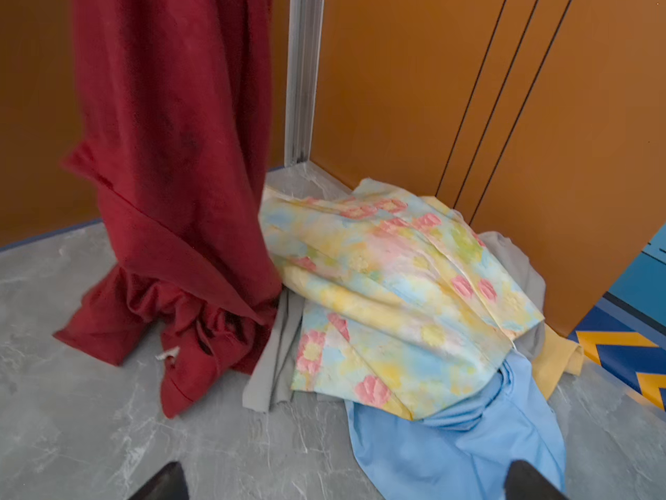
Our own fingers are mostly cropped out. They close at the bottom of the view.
Query: How would the gripper need to translate, in its own coordinates, for its tips to touch the dark red cloth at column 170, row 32?
Result: left: 3.4 in / up: 4.3 in / forward: 5.9 in
